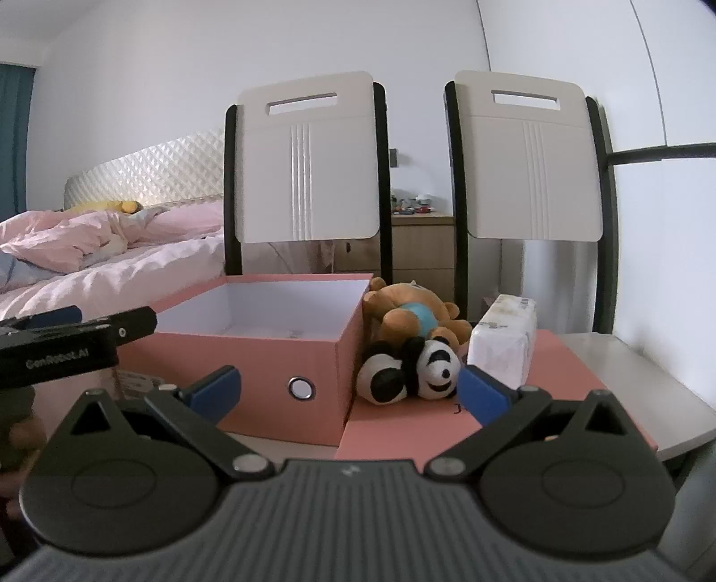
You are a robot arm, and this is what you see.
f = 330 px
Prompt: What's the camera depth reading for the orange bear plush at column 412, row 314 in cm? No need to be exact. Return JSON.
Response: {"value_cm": 36}

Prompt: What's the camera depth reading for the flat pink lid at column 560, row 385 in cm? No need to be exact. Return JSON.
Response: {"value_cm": 32}

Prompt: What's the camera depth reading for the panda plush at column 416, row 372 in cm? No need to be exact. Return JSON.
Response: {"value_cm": 32}

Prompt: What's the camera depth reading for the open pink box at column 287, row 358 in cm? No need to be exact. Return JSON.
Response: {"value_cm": 29}

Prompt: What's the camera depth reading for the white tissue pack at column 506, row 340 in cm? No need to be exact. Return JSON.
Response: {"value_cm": 27}

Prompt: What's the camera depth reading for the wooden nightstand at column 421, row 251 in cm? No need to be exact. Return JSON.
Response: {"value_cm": 103}

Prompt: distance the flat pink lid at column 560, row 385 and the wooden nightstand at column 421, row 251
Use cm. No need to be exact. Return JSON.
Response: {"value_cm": 75}

